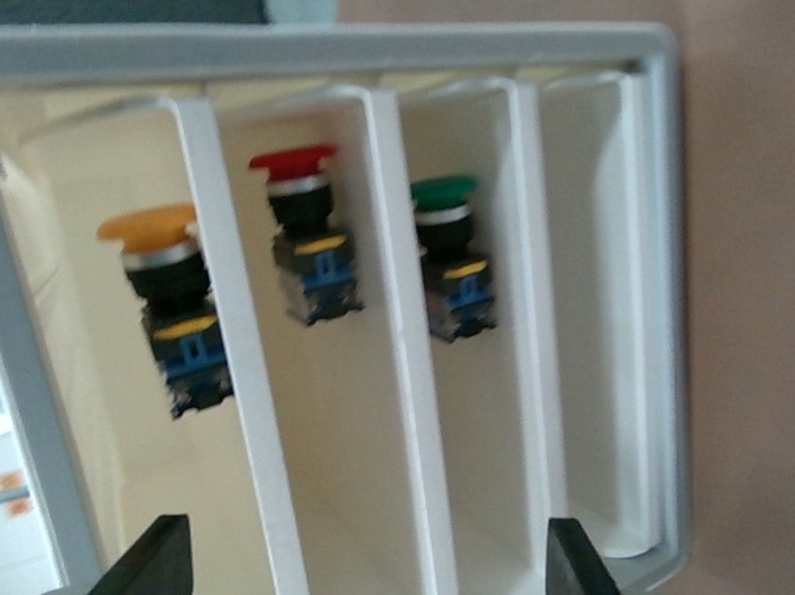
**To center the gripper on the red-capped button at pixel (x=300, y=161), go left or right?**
left

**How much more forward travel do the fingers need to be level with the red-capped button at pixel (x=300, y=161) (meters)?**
0.104

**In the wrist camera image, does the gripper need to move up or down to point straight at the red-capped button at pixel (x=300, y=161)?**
up

